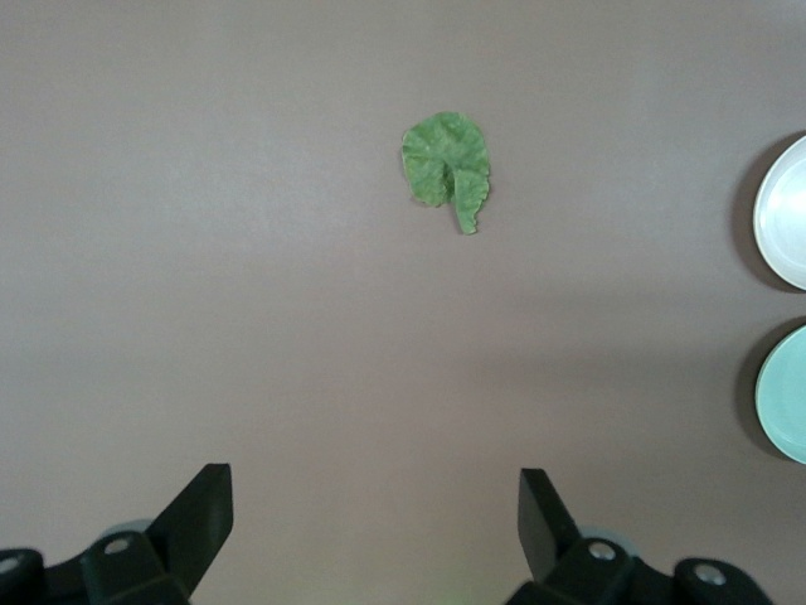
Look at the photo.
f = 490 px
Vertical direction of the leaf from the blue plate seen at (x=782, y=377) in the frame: up
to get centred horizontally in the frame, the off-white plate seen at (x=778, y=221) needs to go left.
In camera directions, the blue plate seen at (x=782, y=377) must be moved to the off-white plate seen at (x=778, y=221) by 1.2 inches left, 7.5 inches up and 1.3 inches back.
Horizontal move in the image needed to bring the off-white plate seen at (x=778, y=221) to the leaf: left.
